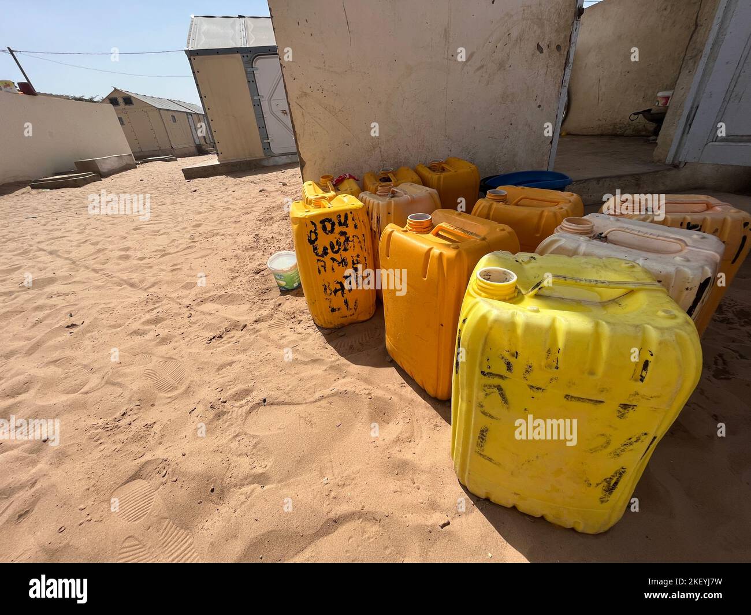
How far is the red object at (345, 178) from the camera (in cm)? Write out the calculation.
Endpoints: (332, 182), (358, 178)
Physical span ~ 22.8 cm
Apparent span = sqrt((358 - 332)**2 + (182 - 178)**2) = 26 px
Focal length ~ 320 px
Distance from the camera = focal length * physical span / apparent span = 320 * 22.8 / 26 = 280.6 cm
